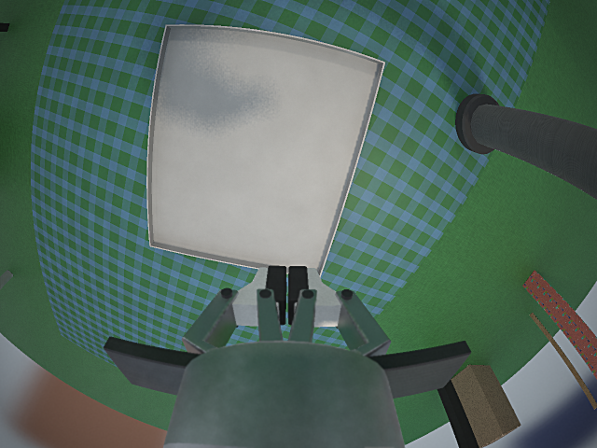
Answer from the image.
end effector lateral offset to the surface at column 159, row 109 = 172 mm to the left
the tray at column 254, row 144 distance from fingertips = 231 mm
the surface at column 449, row 194 offset from gripper (L/R) = 243 mm to the right
fingertip offset to the surface at column 476, row 34 = 267 mm to the right; 216 mm up; 234 mm forward
forward TCP travel left to the surface at column 159, row 109 = 223 mm
end effector to the surface at column 449, row 194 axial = 233 mm
